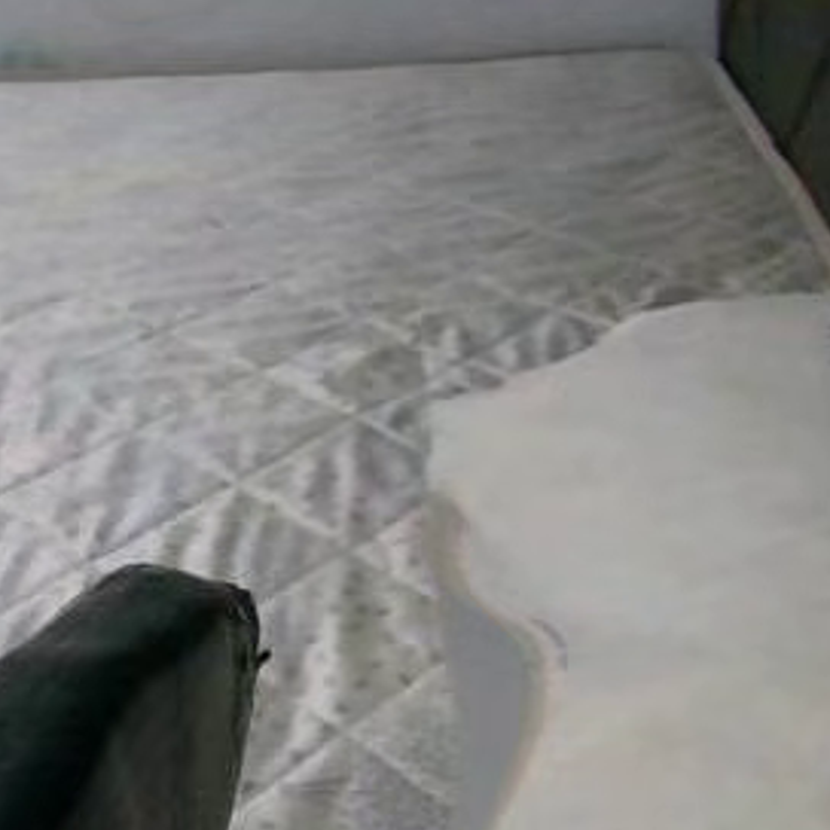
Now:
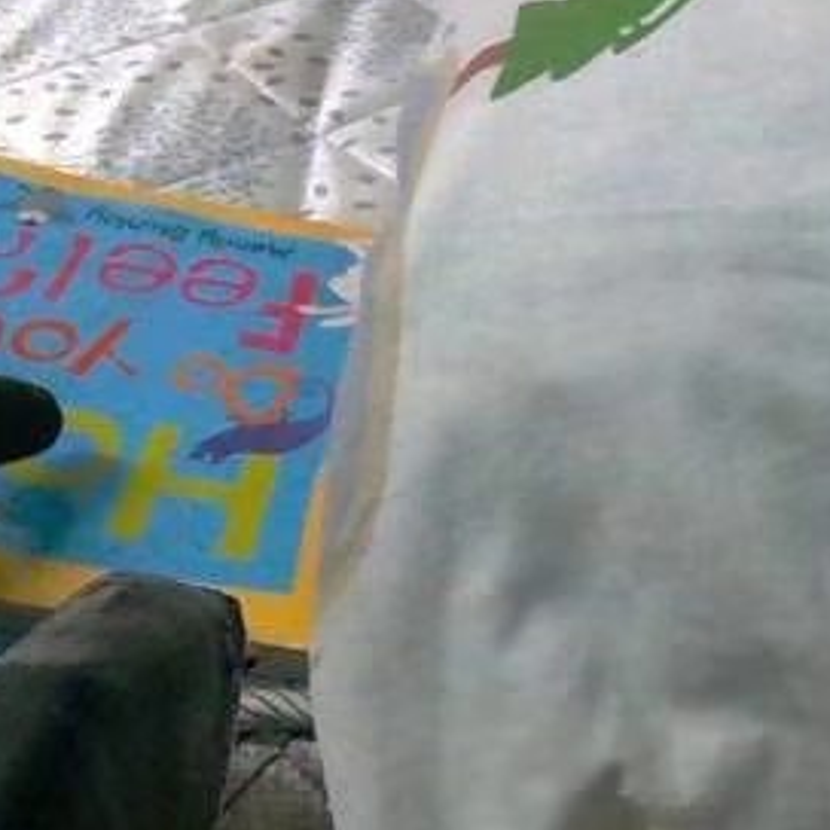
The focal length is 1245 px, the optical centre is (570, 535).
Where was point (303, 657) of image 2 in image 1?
out of view
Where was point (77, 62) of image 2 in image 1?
out of view
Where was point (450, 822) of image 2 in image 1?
out of view
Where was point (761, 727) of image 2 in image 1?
out of view
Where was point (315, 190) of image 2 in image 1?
out of view
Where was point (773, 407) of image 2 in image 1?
out of view
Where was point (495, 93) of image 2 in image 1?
out of view
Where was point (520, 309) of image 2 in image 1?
out of view
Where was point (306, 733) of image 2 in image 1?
out of view
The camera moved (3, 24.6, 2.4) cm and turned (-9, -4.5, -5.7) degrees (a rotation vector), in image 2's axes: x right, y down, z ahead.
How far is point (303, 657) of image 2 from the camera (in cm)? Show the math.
Match in image 1: out of view, so can't triangulate
Depth by eye ≈ 29.5 cm
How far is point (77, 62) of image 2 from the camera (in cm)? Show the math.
Match in image 1: out of view, so can't triangulate
Depth by eye ≈ 49.8 cm
